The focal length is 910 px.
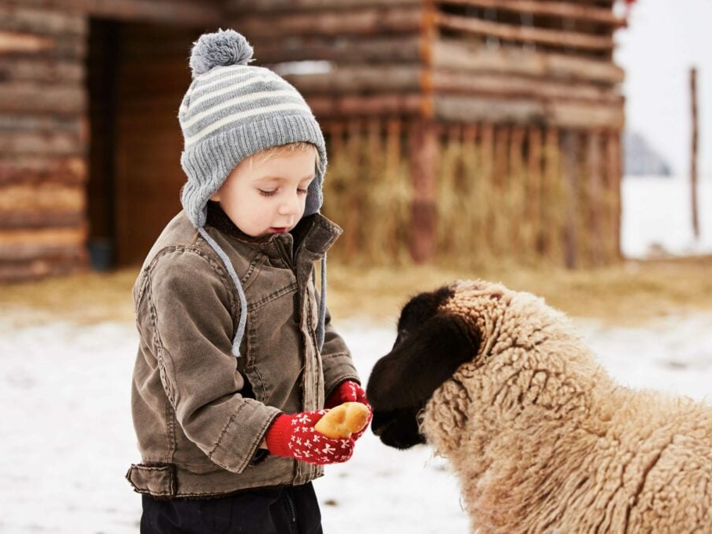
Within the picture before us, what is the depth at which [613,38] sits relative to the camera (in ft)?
40.1

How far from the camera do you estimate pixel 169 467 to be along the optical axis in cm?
221

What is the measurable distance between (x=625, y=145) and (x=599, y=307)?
89.4ft

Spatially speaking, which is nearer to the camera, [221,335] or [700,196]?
[221,335]

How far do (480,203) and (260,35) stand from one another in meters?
3.35

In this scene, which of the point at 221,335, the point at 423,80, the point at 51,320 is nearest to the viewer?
the point at 221,335

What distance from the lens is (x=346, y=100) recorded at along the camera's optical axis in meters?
10.3

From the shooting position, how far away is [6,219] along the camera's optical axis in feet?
32.3

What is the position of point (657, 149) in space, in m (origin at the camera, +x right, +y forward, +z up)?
(10.97, 33.26, 4.27)

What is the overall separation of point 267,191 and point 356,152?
26.7ft

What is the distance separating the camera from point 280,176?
2206 millimetres

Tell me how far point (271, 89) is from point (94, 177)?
43.0 feet

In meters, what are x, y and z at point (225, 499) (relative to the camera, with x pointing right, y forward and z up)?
(-0.33, 2.27, -0.58)

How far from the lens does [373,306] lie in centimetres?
829

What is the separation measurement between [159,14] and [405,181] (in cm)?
378

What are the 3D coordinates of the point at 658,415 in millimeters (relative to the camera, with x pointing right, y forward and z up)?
(736, 2224, -361)

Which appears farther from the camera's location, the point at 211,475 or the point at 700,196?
the point at 700,196

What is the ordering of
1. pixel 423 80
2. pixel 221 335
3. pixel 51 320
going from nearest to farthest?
pixel 221 335, pixel 51 320, pixel 423 80

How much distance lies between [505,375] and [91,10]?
9.56 m

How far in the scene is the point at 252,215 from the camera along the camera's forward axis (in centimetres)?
222

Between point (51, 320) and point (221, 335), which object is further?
point (51, 320)

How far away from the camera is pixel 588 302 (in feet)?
28.9

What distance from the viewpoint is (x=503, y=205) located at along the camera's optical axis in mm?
10634
